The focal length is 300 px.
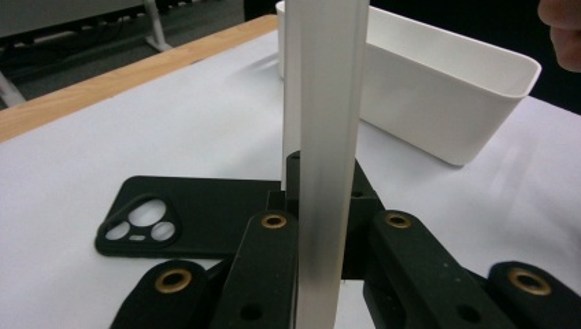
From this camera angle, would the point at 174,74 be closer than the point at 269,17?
Yes

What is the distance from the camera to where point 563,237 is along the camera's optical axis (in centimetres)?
26.6

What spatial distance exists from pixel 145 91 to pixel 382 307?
0.39 metres

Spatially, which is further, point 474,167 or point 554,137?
point 554,137

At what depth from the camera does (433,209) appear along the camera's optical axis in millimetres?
279

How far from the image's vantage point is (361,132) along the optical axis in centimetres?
35.0

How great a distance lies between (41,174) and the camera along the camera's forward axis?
27.7cm

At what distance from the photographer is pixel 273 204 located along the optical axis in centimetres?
9.7

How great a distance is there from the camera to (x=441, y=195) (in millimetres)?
292

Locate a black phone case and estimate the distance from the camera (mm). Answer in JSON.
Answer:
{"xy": [185, 217], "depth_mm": 244}

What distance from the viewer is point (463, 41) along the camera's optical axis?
330 millimetres

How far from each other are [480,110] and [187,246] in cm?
27.2

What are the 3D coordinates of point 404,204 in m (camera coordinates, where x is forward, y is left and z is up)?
(0.280, -0.108, -0.037)

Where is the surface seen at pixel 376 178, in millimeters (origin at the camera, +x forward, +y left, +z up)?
(300, -86, -14)

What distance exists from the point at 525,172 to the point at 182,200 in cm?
35.6

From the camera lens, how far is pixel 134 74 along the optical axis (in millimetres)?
443

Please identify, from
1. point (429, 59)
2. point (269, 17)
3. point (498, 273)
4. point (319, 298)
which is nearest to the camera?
point (498, 273)

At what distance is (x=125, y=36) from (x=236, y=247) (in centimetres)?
207.8
